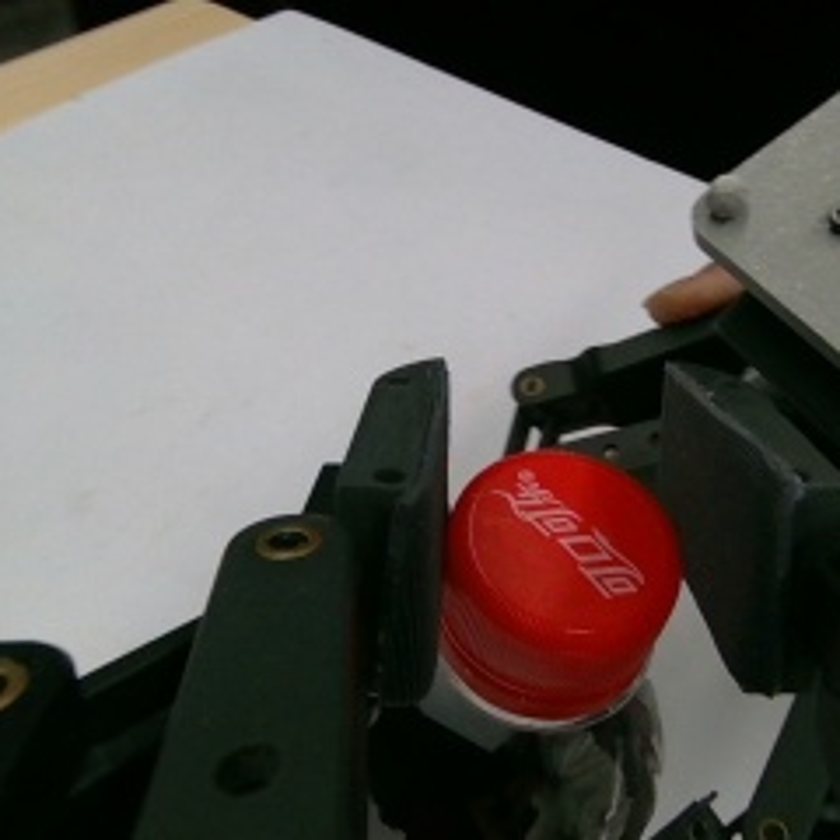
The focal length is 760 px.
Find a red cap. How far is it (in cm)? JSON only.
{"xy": [558, 586], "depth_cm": 9.4}
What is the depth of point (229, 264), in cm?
37.8
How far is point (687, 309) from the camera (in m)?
0.167
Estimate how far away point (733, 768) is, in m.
0.267
